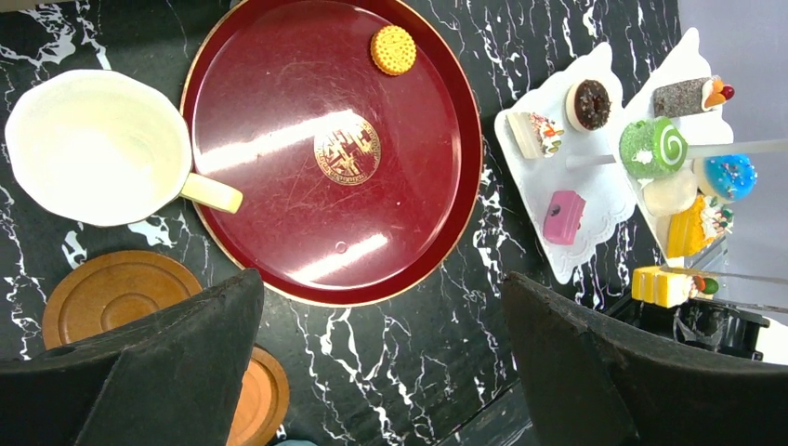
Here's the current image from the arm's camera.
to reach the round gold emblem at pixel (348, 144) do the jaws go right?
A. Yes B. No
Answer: B.
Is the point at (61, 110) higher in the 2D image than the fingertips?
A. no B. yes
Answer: B.
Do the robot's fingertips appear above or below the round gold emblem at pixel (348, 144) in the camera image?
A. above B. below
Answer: B.
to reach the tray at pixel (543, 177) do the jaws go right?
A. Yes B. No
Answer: A.
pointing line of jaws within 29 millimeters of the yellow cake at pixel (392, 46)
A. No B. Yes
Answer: A.
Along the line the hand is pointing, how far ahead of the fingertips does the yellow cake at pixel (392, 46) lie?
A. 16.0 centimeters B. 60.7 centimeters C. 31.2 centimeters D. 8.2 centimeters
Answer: C.
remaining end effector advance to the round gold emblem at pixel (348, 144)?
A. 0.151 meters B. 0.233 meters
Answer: B.
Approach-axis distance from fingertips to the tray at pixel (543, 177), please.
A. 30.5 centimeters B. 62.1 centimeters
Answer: A.
